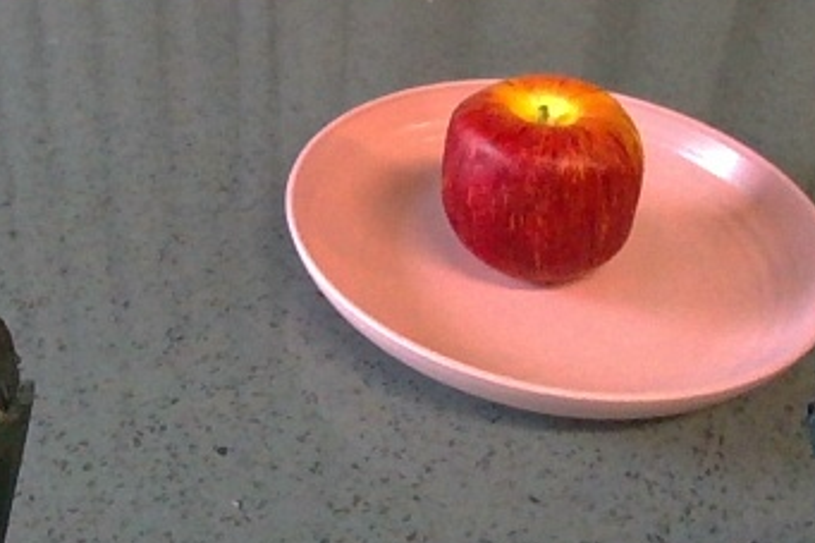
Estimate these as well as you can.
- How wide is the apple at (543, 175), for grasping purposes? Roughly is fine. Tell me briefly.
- About 66 mm across.
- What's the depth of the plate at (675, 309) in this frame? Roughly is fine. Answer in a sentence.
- That's 329 mm.
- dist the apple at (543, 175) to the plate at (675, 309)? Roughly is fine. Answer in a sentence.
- It comes to 75 mm.
